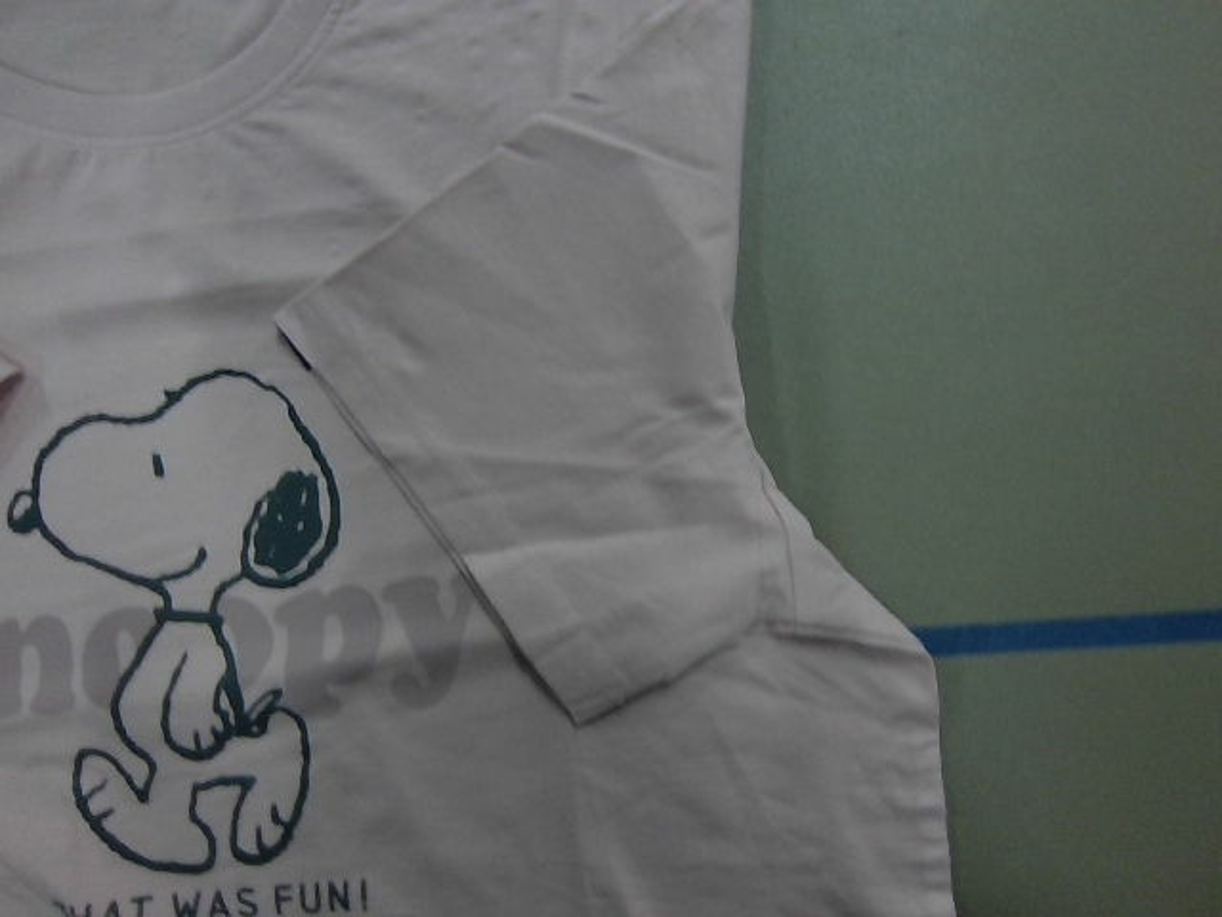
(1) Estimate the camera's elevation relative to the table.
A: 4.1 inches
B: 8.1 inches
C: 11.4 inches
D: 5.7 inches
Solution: C
